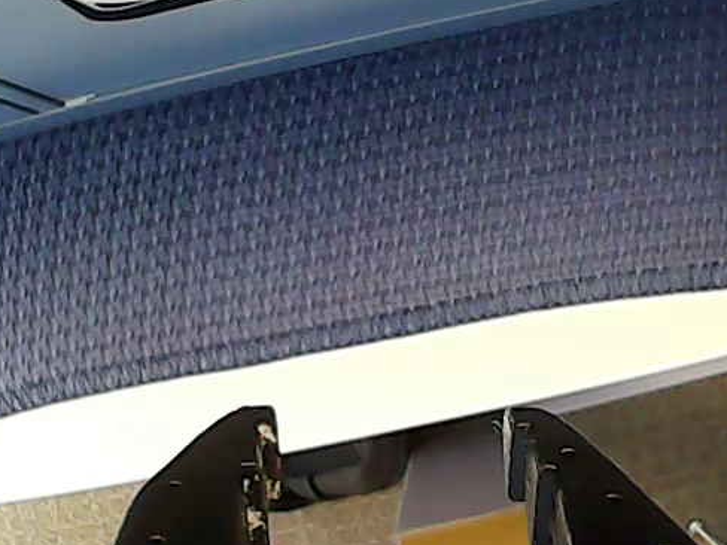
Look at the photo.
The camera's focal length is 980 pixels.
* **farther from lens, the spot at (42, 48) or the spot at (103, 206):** spot at (103, 206)
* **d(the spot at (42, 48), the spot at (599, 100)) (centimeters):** 18.7
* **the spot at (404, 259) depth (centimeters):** 35.2
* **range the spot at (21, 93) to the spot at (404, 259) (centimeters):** 14.2
